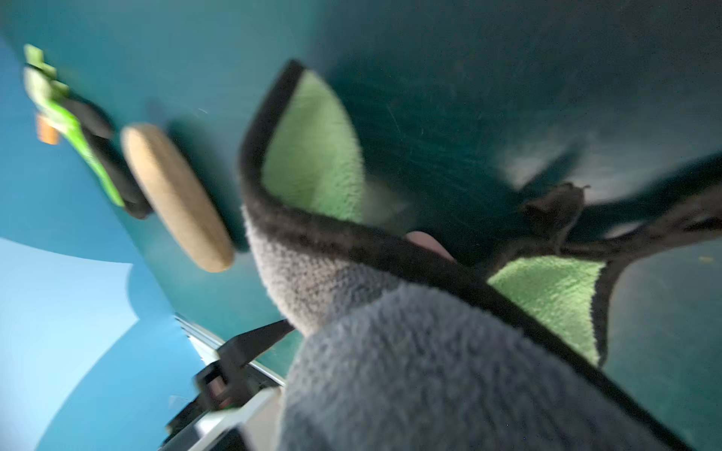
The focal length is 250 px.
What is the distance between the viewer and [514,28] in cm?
9.2

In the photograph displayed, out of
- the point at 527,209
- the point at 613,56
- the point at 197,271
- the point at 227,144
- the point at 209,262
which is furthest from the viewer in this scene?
the point at 197,271

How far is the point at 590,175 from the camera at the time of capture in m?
0.097

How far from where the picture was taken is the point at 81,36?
10.19 inches

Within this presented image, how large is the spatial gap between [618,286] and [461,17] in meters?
0.122

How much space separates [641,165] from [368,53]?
0.115m

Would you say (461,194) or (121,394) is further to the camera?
(121,394)

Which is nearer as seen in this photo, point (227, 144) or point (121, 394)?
point (227, 144)

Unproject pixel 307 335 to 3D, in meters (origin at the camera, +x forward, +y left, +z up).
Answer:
(0.078, 0.016, -0.033)

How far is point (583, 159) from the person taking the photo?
0.316 feet

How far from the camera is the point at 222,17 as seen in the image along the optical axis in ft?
0.510

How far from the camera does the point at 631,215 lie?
0.311 ft

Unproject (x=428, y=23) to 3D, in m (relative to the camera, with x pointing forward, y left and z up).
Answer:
(0.104, -0.029, 0.076)

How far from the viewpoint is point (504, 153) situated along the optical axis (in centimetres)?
10.9

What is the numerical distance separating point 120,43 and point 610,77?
34.7cm

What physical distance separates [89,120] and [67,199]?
30.5 centimetres

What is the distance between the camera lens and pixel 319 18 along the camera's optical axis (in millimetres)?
125

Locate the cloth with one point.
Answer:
(430, 371)
